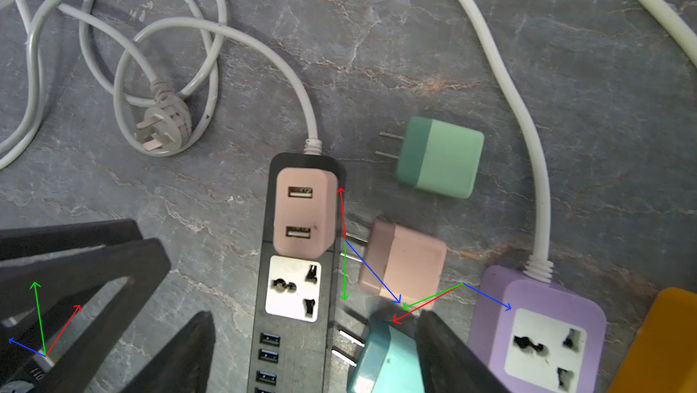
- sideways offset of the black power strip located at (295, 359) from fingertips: Left 1 centimetre.
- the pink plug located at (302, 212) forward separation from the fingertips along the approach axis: 5 centimetres.
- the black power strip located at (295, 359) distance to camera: 17 centimetres.
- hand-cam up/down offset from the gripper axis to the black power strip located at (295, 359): Down 9 centimetres.
